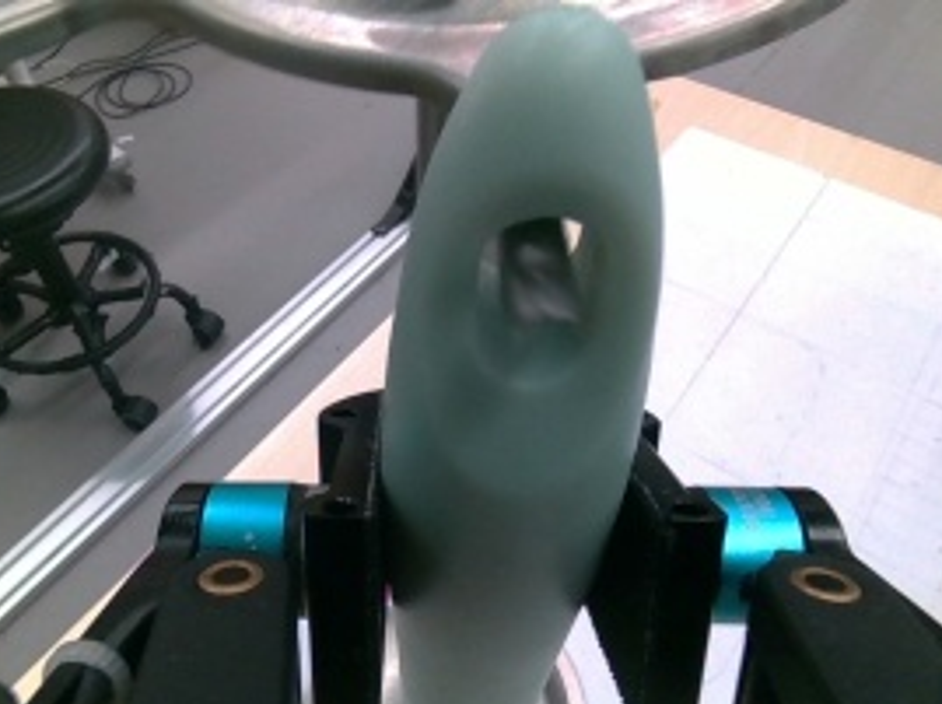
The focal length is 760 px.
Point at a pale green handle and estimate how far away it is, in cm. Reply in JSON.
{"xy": [513, 415], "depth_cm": 7.9}
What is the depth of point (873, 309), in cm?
55.9
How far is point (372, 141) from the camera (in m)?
1.725
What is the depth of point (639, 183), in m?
0.070
